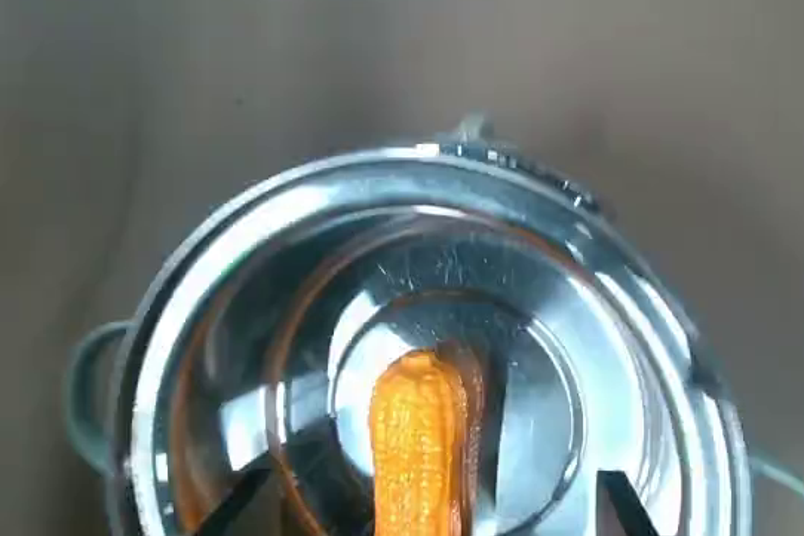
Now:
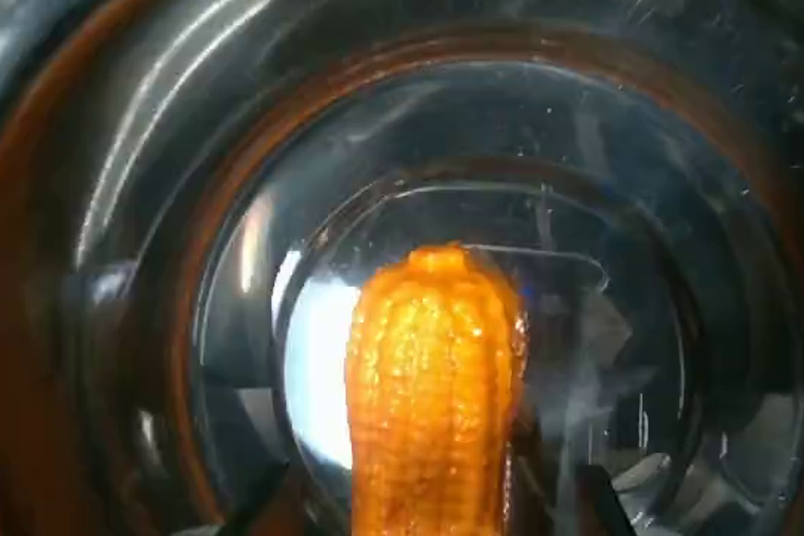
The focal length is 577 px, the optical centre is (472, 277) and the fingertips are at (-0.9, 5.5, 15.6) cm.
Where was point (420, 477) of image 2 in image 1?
[407, 478]
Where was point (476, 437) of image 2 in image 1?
[436, 456]
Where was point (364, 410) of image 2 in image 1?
[378, 442]
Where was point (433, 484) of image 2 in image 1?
[414, 482]
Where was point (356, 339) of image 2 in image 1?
[373, 404]
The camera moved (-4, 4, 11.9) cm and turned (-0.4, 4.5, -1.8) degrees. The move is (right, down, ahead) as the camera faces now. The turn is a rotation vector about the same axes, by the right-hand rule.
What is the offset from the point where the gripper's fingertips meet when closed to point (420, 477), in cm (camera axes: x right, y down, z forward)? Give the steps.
Same point in image 1: (407, 478)
Lens distortion: small
With the camera's turn undone = (407, 478) rotated by (0.4, -4.5, 1.8) degrees = (355, 473)
Shift in x = 355 - 420 = -65 px
Pixels from centre = 355 - 472 = -117 px
Depth = (focal length · move right - pixels from centre · move ahead) / shift = (577 · (-4) - (-117) · 11.9) / (-65) = (-2308 - (-1392.3)) / (-65) = -915.7 / (-65) = 14.1 cm
Right of the camera = (x - centre x) · depth / focal length = (420 - 472) · 14.1 / 577 = -1.3 cm
Down from the camera = (y - centre y) · depth / focal length = (477 - 277) · 14.1 / 577 = 4.9 cm
From the fingertips = (right, down, depth) - fingertips = (-1.3, 4.9, 14.1) - (-0.9, 5.5, 15.6) = (-0.4, -0.6, -1.5) cm
Between the fingers? yes
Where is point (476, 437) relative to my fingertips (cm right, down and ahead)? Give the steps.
Same point in image 1: (436, 456)
Lens distortion: small
With the camera's turn undone = (436, 456) rotated by (0.4, -4.5, 1.8) degrees = (385, 451)
Shift in x = 385 - 476 = -91 px
Pixels from centre = 385 - 472 = -87 px
Depth = (focal length · move right - pixels from centre · move ahead) / shift = (577 · (-4) - (-87) · 11.9) / (-91) = (-2308 - (-1035.3)) / (-91) = -1272.7 / (-91) = 14.0 cm
Right of the camera = (x - centre x) · depth / focal length = (476 - 472) · 14.0 / 577 = 0.1 cm
Down from the camera = (y - centre y) · depth / focal length = (437 - 277) · 14.0 / 577 = 3.9 cm
From the fingertips = (right, down, depth) - fingertips = (0.1, 3.9, 14.0) - (-0.9, 5.5, 15.6) = (1.0, -1.6, -1.6) cm
Between the fingers? maybe
